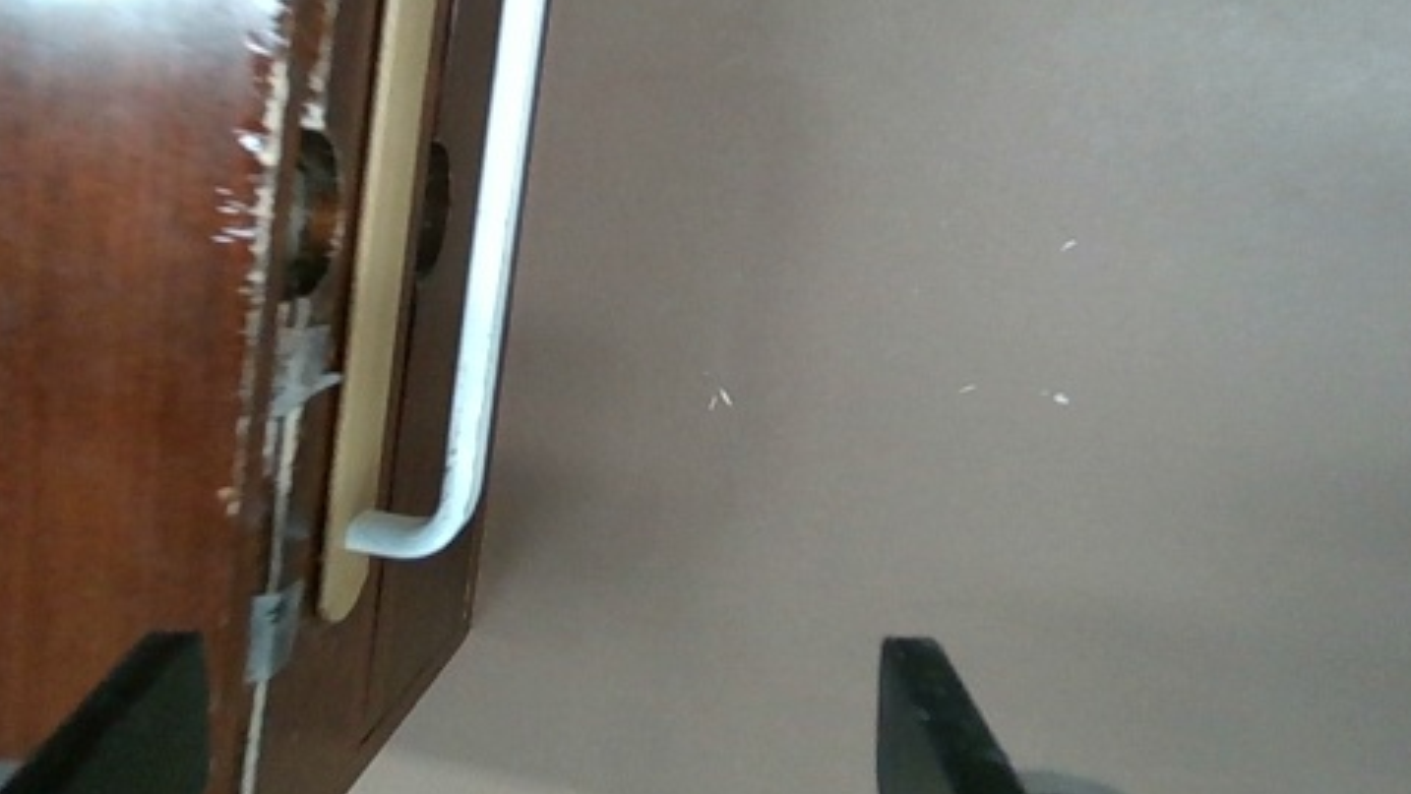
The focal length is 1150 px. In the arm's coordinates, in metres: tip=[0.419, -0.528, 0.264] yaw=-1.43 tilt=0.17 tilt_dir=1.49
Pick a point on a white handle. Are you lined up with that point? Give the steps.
White handle: pixel (391, 535)
Where the gripper would land: (711, 395)
Error right in the image ≈ -0.066 m
Error up in the image ≈ -0.010 m
Image right, in the arm's axes = (cos(yaw), sin(yaw)) = (cos(-1.43), sin(-1.43)) = (0.140, -0.990)
Image up, in the arm's axes = (-sin(yaw), cos(yaw)) = (0.990, 0.140)
Move = error right · image right + error up · image up = -0.066 · (0.140, -0.990) + (-0.010) · (0.990, 0.140) = (-0.019, 0.064) m
Target = tip + move = (0.419, -0.528) + (-0.019, 0.064) = (0.400, -0.464) m
Distance to move = √((-0.019)² + 0.064²) = 0.067 m
Lined up (within 0.02 m)? 0.067 ≥ 0.02, so no
